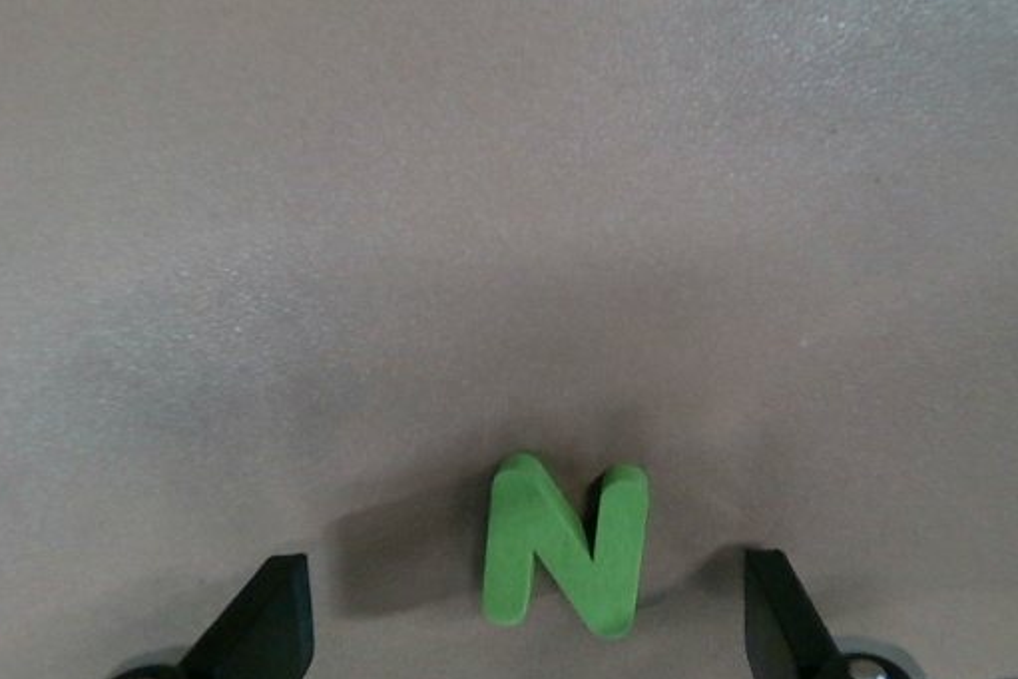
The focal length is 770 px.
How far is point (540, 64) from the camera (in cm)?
14.4
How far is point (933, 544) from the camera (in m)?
0.151
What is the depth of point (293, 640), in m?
0.141
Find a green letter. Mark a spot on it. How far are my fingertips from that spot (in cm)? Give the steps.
Where the fingertips would meet: at (527, 568), depth ≈ 16.4 cm
Green letter: at (530, 518), depth ≈ 14.7 cm
Forward = object depth − fingertip depth = 14.7 − 16.4 = -1.7 cm
Right of the fingertips ≈ 0.2 cm
Down from the fingertips ≈ -1.6 cm
Total distance = √(forward² + right² + down²) = √((-1.7)² + 0.2² + (-1.6)²) = 2.3 cm
